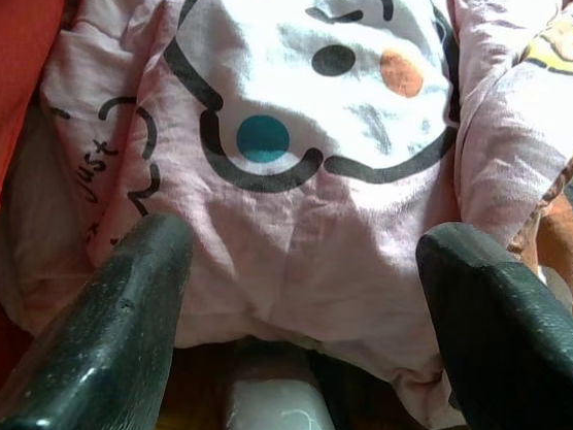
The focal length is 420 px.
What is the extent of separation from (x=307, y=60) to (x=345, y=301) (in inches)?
5.26

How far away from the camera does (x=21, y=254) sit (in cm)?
27.7

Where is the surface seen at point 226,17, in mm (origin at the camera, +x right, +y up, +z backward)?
(-31, 102, -212)

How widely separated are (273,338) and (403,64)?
0.186 meters

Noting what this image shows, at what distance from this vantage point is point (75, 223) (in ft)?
0.884

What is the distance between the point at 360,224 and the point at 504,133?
0.082 metres

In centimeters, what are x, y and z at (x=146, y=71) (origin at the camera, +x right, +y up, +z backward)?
(-7.8, 8.0, -22.8)

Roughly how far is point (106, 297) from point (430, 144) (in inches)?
7.90

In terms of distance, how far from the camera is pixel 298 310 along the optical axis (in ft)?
0.789

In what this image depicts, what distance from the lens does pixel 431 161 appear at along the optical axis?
8.78 inches

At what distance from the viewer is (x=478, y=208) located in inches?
7.71

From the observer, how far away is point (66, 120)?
24.2 cm

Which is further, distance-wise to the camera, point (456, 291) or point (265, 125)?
point (265, 125)

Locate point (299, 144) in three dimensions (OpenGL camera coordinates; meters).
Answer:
(0.007, 0.037, -0.217)

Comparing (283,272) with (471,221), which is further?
(283,272)

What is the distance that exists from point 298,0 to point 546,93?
0.454 feet

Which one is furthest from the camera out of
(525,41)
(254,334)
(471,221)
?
(254,334)

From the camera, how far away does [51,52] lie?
0.242 metres

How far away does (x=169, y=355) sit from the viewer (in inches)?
3.25

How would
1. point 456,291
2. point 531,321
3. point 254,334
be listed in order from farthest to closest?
point 254,334
point 456,291
point 531,321

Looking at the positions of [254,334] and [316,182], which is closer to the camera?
[316,182]

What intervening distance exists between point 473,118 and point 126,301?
20.6 centimetres

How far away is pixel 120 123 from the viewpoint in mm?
248
